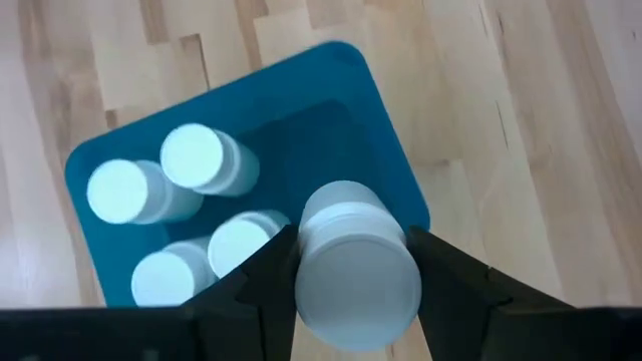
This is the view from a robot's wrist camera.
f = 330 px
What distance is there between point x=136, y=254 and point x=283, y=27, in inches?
Approx. 7.6 inches

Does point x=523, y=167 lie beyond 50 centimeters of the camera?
No

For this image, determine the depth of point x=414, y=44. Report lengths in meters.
Approx. 0.250 meters

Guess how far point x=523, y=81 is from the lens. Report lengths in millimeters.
Approx. 244 millimeters

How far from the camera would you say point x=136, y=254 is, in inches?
Approx. 7.7 inches

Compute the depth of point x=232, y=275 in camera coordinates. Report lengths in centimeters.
Approx. 7.0 centimeters

